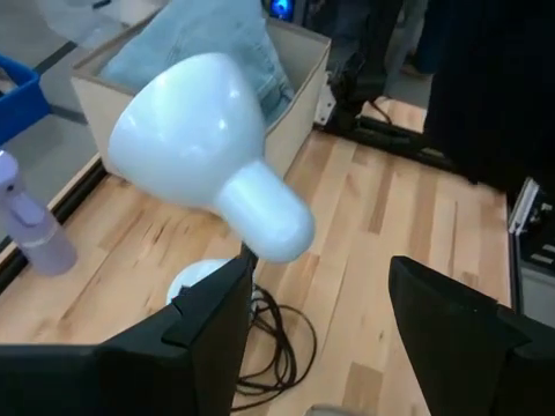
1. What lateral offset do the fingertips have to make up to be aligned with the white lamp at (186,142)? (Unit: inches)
left: 3.1in
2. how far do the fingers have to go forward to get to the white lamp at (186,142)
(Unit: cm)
16.1cm
